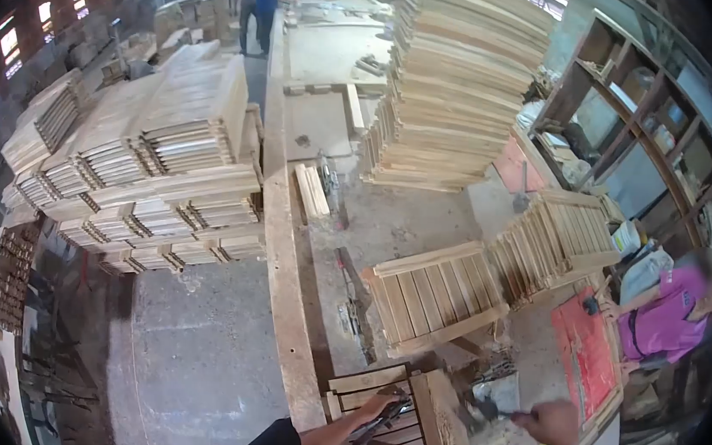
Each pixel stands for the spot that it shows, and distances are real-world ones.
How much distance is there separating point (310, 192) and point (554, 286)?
958 millimetres

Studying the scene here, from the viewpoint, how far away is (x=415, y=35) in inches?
21.99

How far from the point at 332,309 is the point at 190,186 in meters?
0.659

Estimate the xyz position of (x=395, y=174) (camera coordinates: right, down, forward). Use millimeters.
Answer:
(151, -183, 998)

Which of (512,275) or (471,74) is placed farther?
(512,275)

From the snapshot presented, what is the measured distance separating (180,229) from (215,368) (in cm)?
81.4

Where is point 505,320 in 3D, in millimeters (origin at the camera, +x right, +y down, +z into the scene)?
(548, 362, 810)

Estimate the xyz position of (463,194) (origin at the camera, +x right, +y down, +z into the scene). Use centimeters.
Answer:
(48.7, -12.4, 112.3)

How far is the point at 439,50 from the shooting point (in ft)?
1.967

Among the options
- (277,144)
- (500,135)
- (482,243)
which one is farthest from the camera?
(277,144)

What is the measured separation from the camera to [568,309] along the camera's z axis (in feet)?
2.814

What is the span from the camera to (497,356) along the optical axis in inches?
29.41

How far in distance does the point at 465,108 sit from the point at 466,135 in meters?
0.117

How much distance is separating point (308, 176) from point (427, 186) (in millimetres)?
486

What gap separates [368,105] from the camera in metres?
1.399

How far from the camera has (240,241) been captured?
4.314 ft

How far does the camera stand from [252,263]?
5.135ft

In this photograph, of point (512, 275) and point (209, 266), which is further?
point (209, 266)

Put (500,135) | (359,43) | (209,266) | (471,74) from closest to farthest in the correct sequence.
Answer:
1. (471,74)
2. (500,135)
3. (209,266)
4. (359,43)

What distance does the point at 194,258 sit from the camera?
130.1cm

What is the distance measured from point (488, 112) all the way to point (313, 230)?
73.3 centimetres

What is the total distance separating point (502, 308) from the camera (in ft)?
2.708

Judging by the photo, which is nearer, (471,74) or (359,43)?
(471,74)
